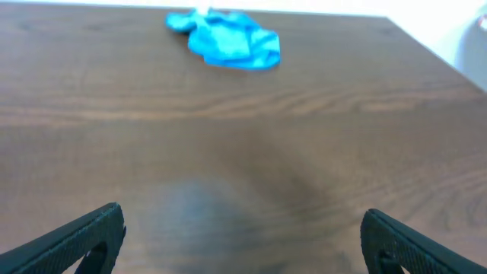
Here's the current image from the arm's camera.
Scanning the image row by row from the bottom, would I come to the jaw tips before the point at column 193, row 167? Yes
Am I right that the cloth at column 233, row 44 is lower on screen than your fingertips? No
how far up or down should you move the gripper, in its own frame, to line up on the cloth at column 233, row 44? 1.6 in up
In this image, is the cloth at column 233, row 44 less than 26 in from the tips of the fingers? Yes
